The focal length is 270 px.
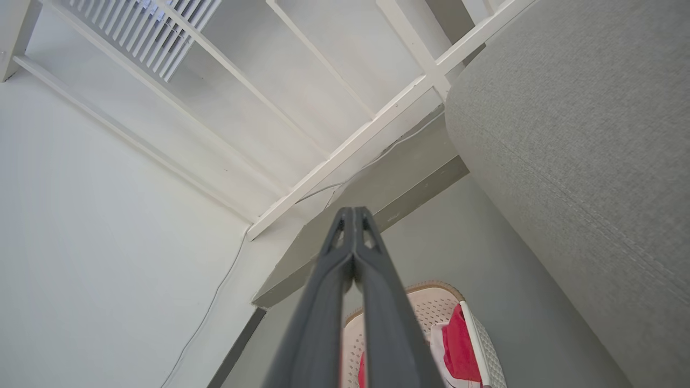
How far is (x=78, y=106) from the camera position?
2.439 ft

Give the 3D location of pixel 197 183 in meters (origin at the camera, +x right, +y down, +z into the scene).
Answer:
(-0.509, -0.030, 0.894)

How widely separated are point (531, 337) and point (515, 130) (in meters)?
0.351

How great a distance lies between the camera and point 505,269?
51.0 centimetres

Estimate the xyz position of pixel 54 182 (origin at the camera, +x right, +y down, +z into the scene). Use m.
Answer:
(-0.833, -0.028, 0.710)

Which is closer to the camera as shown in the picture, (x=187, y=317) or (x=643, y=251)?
(x=643, y=251)

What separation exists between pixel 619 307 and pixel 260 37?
1053mm

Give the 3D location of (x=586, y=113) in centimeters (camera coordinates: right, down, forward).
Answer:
(19.7, -6.5, 21.0)

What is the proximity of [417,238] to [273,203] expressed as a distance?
614 mm

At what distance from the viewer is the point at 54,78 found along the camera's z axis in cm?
70.1

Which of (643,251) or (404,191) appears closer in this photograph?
(643,251)

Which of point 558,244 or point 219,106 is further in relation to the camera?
point 219,106

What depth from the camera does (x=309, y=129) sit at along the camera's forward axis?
1.066m

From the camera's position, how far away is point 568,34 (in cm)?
26.7

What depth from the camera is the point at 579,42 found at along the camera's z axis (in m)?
0.249

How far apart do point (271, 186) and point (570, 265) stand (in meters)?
0.995

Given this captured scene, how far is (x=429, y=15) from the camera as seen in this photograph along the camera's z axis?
0.881 meters

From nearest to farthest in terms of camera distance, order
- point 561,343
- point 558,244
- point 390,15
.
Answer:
point 558,244 → point 561,343 → point 390,15

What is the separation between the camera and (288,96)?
100.1 centimetres

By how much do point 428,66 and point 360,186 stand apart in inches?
18.39

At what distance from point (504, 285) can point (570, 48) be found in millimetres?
406

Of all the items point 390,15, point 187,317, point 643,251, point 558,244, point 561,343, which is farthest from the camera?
point 187,317

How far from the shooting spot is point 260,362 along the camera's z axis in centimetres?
88.7
